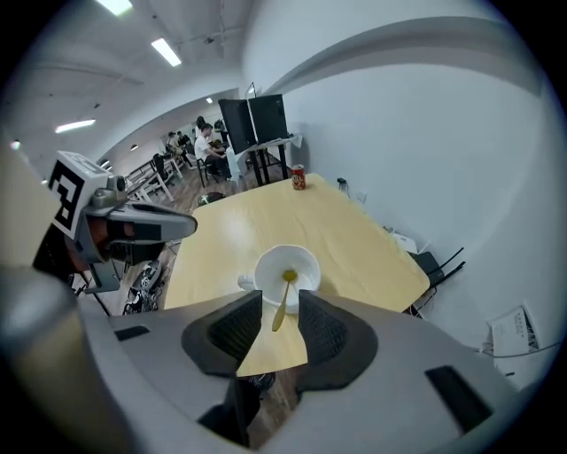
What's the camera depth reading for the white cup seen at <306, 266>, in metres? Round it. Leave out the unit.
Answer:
0.22
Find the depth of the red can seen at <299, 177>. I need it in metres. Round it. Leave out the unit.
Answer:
0.48
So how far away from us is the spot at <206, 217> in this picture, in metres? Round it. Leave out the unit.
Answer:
0.48
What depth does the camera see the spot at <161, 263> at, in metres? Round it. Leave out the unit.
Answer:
1.32
